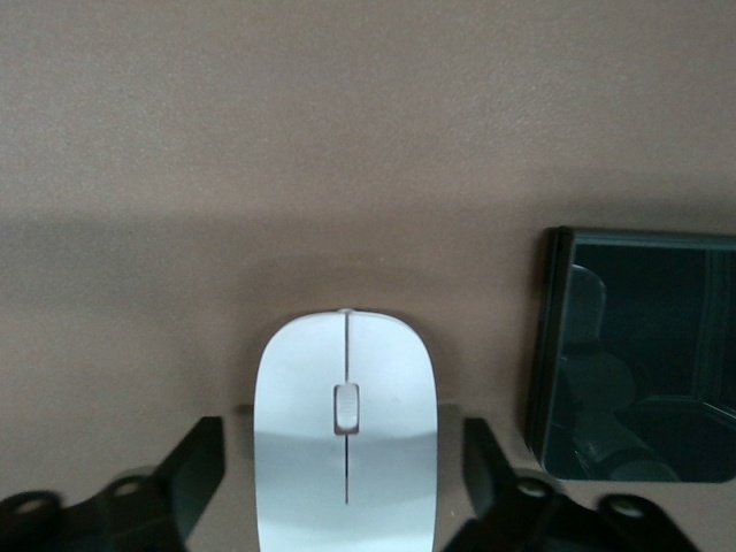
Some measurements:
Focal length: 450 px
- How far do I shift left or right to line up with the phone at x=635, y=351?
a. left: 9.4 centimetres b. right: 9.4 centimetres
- b. right: 9.4 centimetres
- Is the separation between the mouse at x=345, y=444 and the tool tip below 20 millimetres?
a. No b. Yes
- a. No
